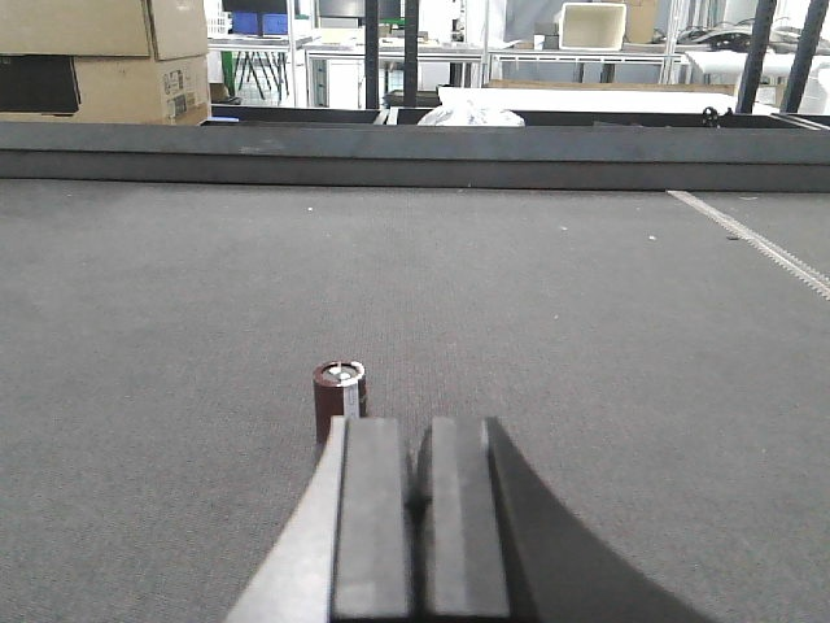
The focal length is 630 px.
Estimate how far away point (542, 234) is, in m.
0.71
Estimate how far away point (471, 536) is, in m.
0.08
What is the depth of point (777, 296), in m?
0.57
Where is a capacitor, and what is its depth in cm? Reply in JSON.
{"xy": [339, 399], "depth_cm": 34.9}
